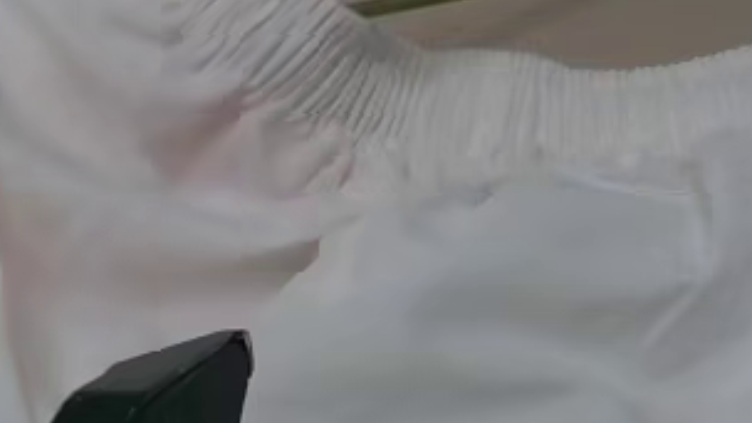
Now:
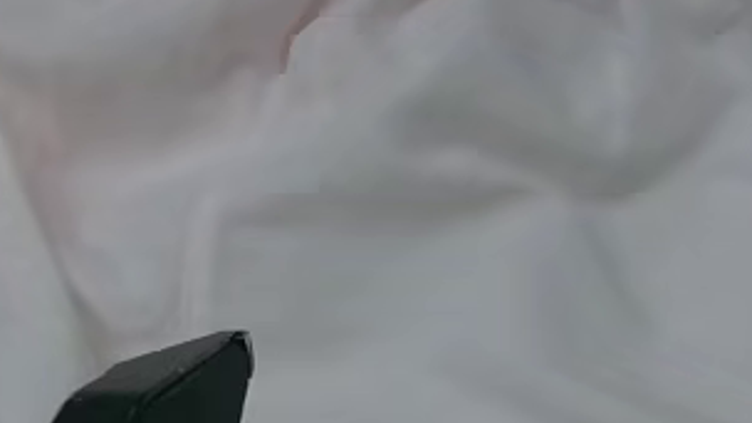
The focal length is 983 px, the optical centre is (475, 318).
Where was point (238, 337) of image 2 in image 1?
on the gripper
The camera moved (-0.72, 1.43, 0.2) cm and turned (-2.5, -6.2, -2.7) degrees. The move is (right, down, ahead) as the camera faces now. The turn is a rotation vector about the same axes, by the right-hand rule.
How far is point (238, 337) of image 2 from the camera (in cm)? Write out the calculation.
Same point in image 1: it moves with the camera, so can't triangulate
Estimated depth ~ 9.9 cm
